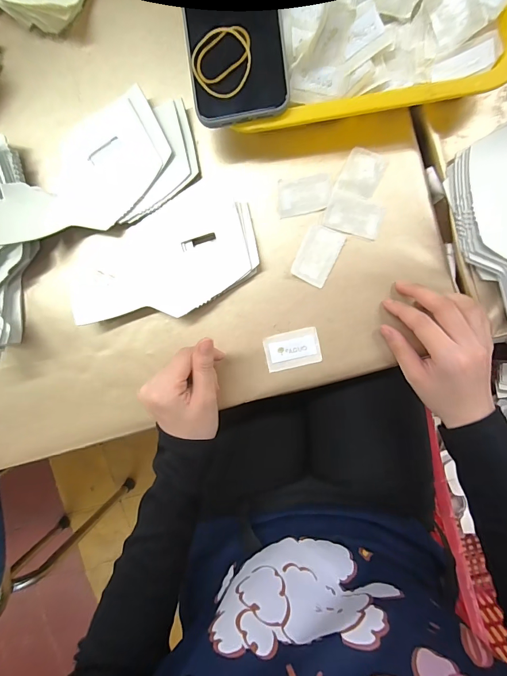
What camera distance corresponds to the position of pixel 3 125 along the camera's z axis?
0.348m

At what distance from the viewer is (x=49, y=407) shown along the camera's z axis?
36.9 cm

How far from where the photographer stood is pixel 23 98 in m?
0.349

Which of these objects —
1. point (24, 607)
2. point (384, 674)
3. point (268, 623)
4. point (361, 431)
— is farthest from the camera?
point (24, 607)

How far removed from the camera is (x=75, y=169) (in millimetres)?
337

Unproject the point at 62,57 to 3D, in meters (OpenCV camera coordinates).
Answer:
(-0.188, -0.277, 0.340)

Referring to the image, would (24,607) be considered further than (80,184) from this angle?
Yes

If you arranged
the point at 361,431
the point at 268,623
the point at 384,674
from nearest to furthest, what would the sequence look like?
the point at 384,674
the point at 268,623
the point at 361,431

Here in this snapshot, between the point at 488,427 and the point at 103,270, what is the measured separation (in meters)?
0.403

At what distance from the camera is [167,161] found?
331mm

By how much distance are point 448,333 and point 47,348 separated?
395 mm

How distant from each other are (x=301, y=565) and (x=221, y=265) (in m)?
0.282

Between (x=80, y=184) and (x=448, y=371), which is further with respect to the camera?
(x=80, y=184)

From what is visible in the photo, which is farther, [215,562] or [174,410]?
[215,562]

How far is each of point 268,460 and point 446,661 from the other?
244 mm

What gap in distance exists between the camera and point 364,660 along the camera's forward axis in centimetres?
22.1

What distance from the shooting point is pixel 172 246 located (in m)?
0.344

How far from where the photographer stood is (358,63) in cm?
29.3

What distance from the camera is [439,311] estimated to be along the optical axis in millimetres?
301

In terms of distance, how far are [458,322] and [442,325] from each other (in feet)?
0.039

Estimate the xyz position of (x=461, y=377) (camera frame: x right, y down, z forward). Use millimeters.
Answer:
(174, 33, 288)

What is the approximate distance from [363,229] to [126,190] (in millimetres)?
234

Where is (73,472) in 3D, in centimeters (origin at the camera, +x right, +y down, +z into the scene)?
(-56.8, 42.6, 108.6)
